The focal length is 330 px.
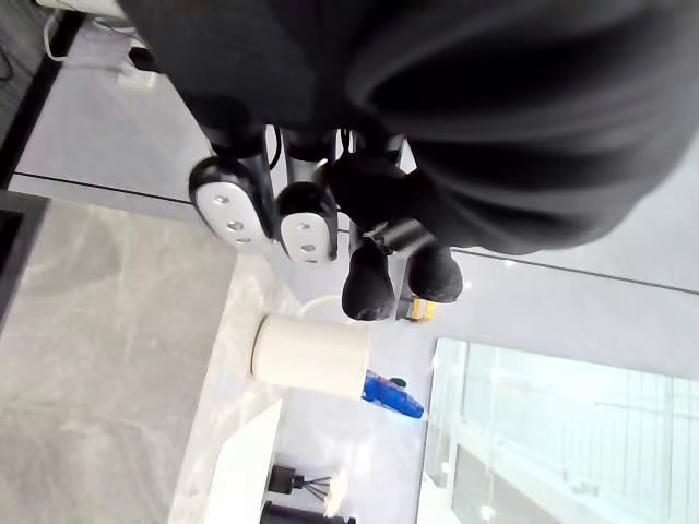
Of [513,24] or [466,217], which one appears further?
[466,217]

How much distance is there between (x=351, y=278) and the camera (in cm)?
11.8

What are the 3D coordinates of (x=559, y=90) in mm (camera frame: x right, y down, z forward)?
(26, -24, 43)

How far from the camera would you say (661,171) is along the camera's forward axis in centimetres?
5.2

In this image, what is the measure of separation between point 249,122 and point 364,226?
0.042 m

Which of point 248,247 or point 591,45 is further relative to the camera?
point 248,247

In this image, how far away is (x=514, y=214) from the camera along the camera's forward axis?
6.4 centimetres

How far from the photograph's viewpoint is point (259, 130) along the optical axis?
8.3 centimetres

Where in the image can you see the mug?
[311, 354]

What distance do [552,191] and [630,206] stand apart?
0.061 feet

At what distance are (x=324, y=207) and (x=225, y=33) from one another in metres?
0.049

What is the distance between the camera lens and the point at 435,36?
0.145 feet

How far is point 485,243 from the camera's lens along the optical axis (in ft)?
0.255

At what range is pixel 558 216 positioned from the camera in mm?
61

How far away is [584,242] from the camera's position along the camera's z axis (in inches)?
2.74

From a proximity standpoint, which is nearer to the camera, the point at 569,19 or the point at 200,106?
the point at 569,19

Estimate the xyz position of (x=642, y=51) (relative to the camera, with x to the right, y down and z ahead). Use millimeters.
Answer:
(33, -25, 37)
